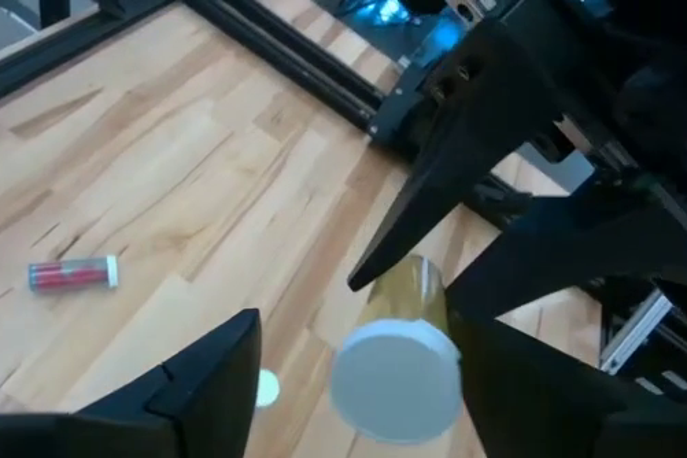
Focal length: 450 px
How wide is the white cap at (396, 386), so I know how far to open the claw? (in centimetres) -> Just about 2.5 centimetres.
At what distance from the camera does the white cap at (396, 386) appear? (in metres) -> 0.087 metres, roughly.
